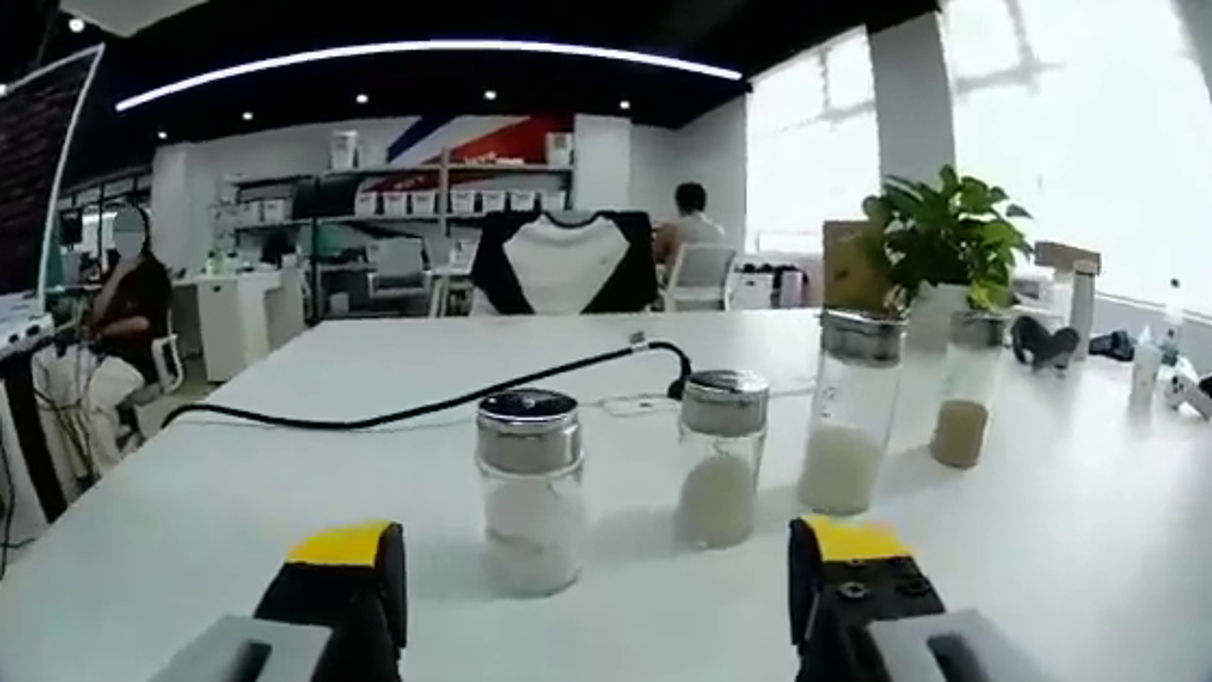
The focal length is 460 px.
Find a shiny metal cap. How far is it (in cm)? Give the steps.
Location: (527, 427)
Edge pixels: (479, 430), (578, 430)
Apparent size = 578 − 479 = 99 px
Actual size ≈ 3.9 cm
Distance from the camera = focal length × actual size / apparent size = 460 × 3.9 / 99 = 18.1 cm
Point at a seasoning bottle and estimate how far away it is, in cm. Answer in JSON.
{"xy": [723, 416], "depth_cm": 20.9}
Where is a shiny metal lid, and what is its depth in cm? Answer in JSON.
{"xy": [858, 338], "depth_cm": 22.5}
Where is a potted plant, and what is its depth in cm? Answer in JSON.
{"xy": [949, 241], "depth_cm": 67.0}
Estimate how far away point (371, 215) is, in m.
4.394
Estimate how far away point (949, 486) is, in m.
0.251
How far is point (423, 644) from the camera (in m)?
0.142
